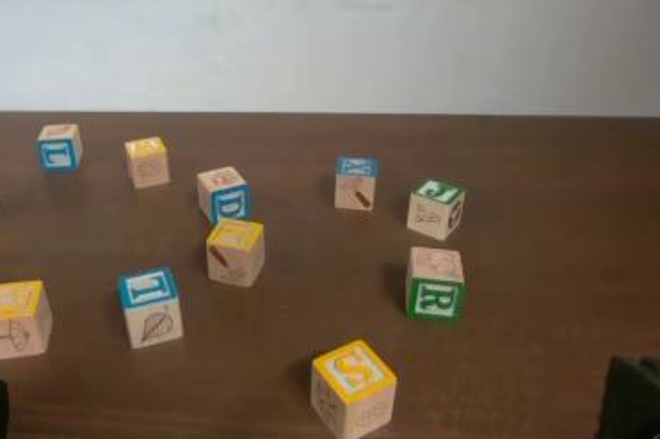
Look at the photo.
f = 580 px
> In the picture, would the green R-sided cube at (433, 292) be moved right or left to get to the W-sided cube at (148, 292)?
left
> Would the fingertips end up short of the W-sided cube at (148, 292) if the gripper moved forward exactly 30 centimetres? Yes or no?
No
